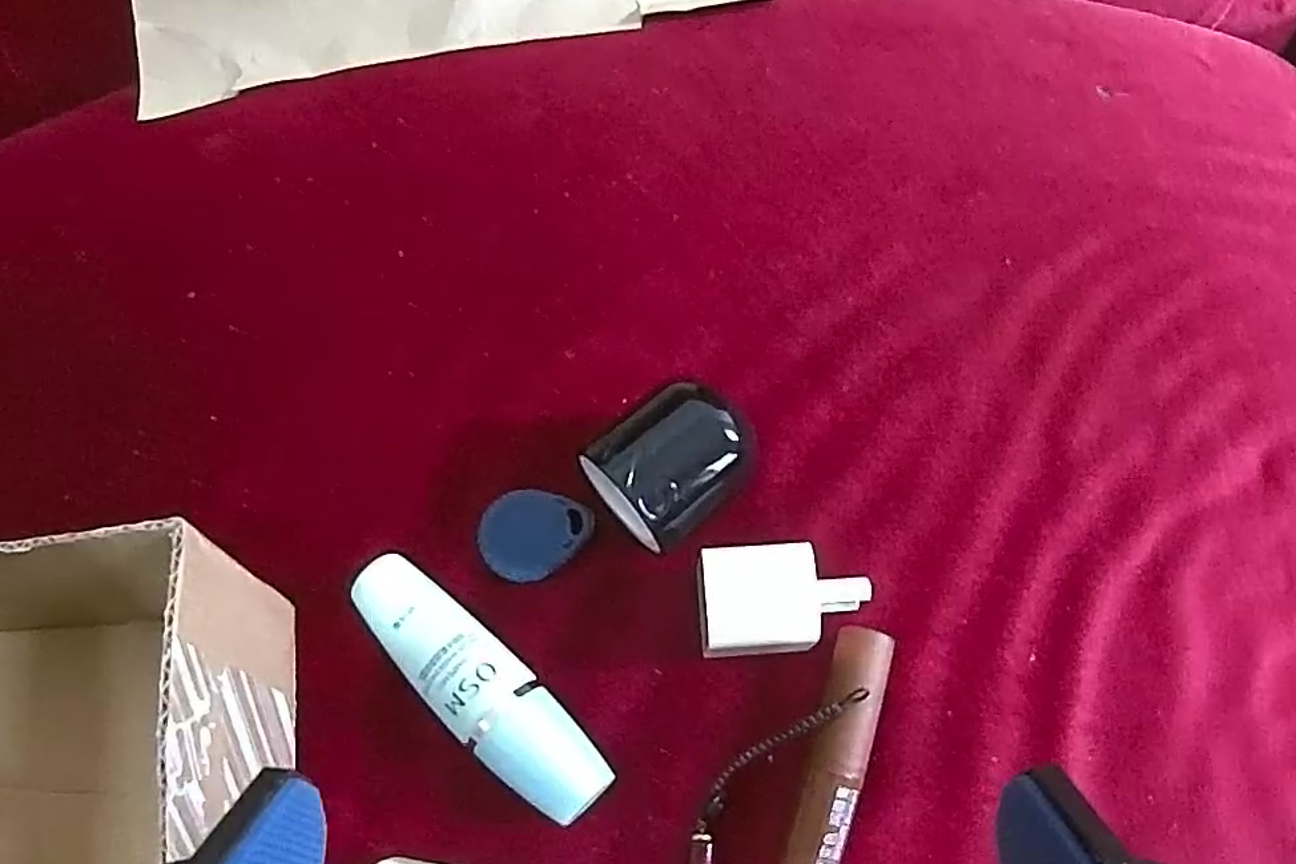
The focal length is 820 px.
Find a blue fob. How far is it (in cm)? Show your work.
Pixel: (530, 535)
Edges: (475, 536), (592, 536)
Size in pixels = 592 - 475 = 117 px
True size ~ 3.5 cm
Distance from the camera = focal length * true size / size in pixels = 820 * 3.5 / 117 = 24.5 cm
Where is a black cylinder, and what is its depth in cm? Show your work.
Pixel: (668, 469)
Edges: (632, 412), (712, 513)
Size in pixels = sqrt((712 - 632)**2 + (513 - 412)**2) = 129 px
True size ~ 3.4 cm
Distance from the camera = focal length * true size / size in pixels = 820 * 3.4 / 129 = 21.6 cm
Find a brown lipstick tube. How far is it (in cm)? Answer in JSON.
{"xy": [832, 760], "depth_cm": 20.5}
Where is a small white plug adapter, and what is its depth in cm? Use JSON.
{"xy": [767, 602], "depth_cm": 20.6}
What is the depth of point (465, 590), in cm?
23.2
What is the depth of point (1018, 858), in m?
0.099
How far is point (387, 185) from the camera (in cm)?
28.0
